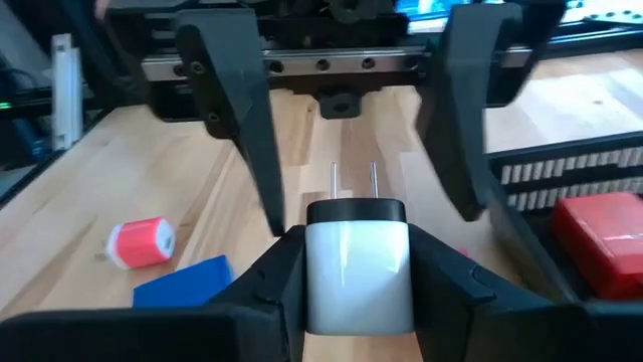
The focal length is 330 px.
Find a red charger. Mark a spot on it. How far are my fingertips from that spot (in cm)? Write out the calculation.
Where the fingertips would meet: pixel (359, 237), depth ≈ 10.9 cm
Red charger: pixel (597, 221), depth ≈ 18.6 cm
Ahead = object depth - fingertip depth = 18.6 - 10.9 = 7.7 cm
Right of the fingertips ≈ 14.5 cm
Down from the fingertips ≈ 0.4 cm
Total distance = sqrt(ahead^2 + right^2 + down^2) = sqrt(7.7^2 + 14.5^2 + 0.4^2) = 16.4 cm
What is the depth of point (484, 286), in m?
0.065
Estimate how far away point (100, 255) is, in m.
0.263
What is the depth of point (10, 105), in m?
0.506
